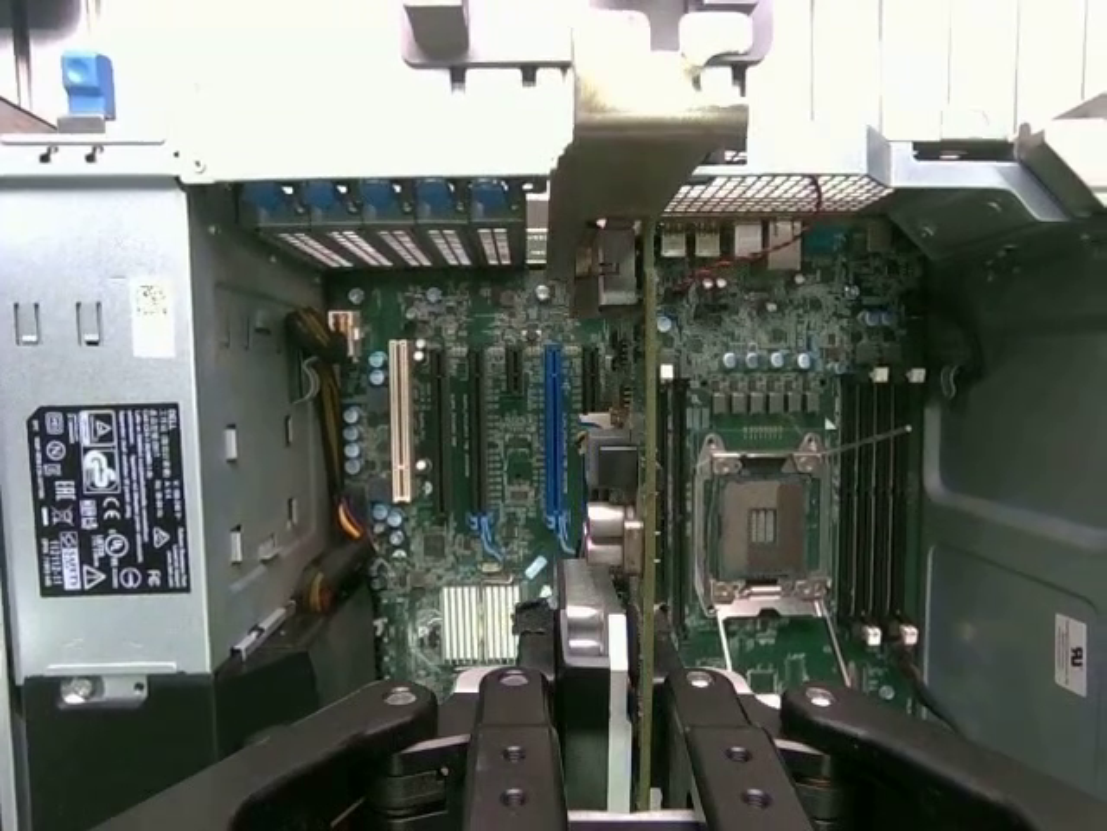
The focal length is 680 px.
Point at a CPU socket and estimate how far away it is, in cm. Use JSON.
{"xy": [758, 501], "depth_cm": 37.7}
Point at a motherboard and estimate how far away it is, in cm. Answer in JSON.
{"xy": [490, 397], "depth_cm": 37.1}
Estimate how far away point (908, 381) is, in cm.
36.5
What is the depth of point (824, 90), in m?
0.387
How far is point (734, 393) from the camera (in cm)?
37.4
